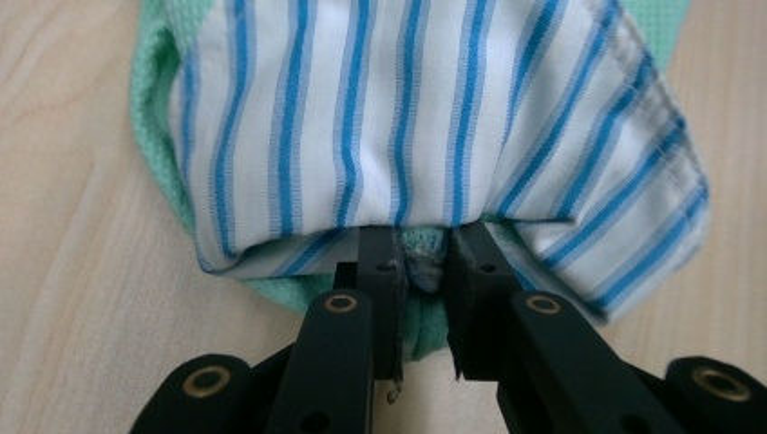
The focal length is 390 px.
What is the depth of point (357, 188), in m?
0.088
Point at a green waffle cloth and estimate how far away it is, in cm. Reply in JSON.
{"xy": [426, 328], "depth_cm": 9.4}
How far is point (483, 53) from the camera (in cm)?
8.6
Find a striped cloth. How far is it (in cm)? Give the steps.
Pixel: (407, 116)
Endpoints: (176, 160), (695, 160)
Size in pixels = 695 - 176 = 519 px
Real size: about 11.6 cm
Depth = focal length * real size / size in pixels = 390 * 11.6 / 519 = 8.7 cm
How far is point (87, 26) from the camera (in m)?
0.118
